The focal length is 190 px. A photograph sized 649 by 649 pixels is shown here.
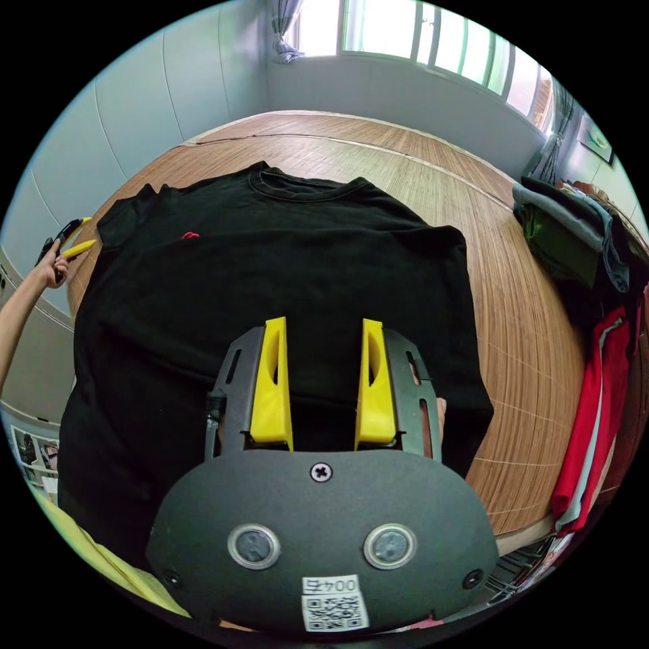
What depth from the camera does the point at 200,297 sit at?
29.4 centimetres

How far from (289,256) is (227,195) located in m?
0.342

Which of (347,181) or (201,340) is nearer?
(201,340)

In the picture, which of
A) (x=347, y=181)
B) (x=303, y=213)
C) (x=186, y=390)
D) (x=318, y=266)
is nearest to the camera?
(x=186, y=390)

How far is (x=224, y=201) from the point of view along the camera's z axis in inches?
16.39

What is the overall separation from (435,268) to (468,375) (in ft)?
0.716

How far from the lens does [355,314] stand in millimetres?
293

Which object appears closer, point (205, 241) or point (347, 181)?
point (205, 241)

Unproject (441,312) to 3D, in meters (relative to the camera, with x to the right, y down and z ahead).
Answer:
(0.211, -0.030, 0.295)

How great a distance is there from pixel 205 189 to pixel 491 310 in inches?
34.77

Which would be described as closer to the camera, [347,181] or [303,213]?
[303,213]

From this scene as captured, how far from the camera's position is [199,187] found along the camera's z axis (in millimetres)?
465

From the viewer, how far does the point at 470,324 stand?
273mm

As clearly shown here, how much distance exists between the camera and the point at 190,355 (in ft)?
0.817

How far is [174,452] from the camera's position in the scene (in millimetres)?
195

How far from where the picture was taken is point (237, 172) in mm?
475

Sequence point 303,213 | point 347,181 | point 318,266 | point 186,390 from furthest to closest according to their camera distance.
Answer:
point 347,181
point 303,213
point 318,266
point 186,390

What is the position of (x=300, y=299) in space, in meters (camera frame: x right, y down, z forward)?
(-0.034, -0.049, 0.300)

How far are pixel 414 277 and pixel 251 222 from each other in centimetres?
37.1

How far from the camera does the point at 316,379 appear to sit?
25.2 centimetres

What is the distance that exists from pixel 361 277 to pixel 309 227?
166 mm

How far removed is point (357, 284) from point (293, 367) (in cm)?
17.2

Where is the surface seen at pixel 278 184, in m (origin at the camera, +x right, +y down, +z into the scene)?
(-0.125, -0.418, 0.444)
